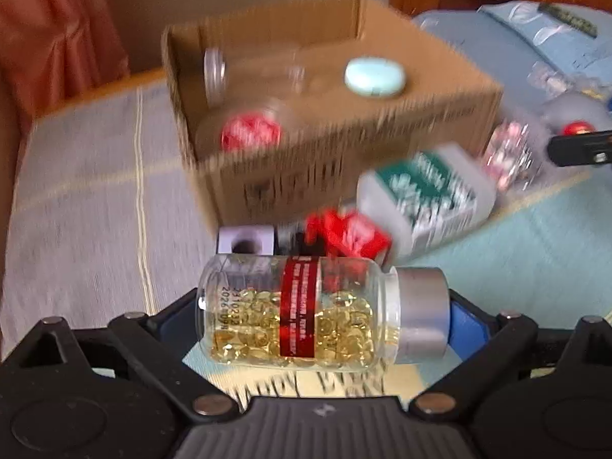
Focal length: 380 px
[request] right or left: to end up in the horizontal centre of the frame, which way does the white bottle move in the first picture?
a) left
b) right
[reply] a)
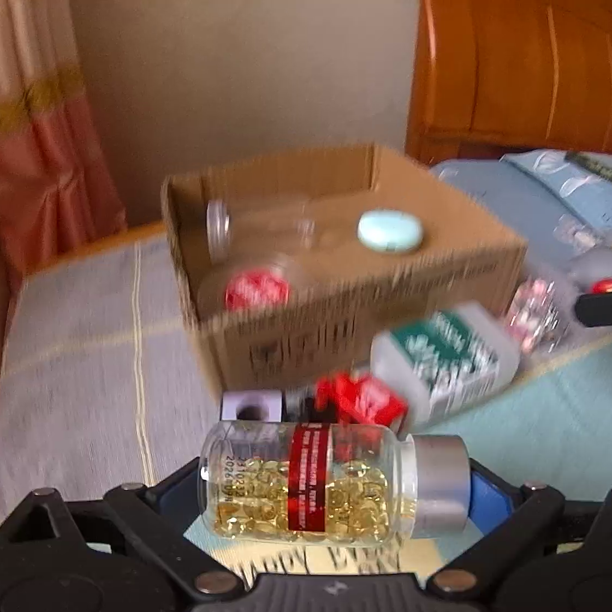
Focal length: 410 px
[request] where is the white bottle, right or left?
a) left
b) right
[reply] b)
